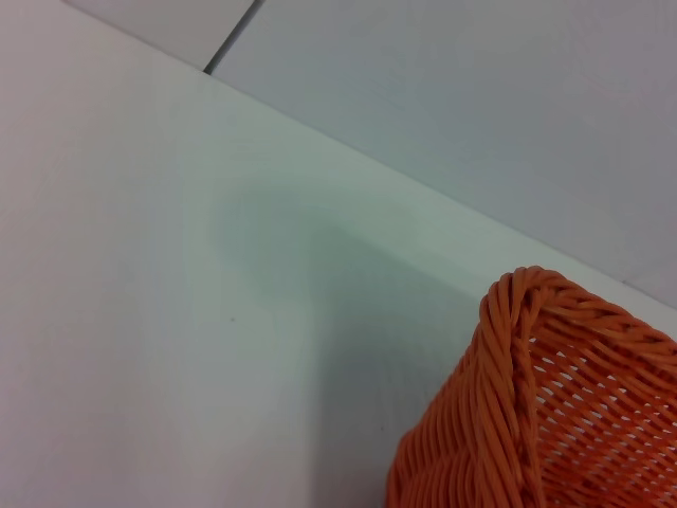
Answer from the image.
(1) How far from the camera would you say the surface at [189, 101] is (centimeters)? Tell me briefly.
Solution: Estimated at 33.5 centimetres.
(2) Work out how far the surface at [325, 455] is from the camera's viewpoint. [centimeters] Tell me briefly.
Solution: The camera is 27.0 centimetres from the surface at [325, 455].
(3) Tell me the distance from the viewpoint to the surface at [414, 356]. [centimeters] Tell me briefly.
Solution: 34.1 centimetres from the camera.
(4) Give the depth of the surface at [293, 71] relative to the camera. [centimeters] Tell me briefly.
Solution: 35.6 centimetres.
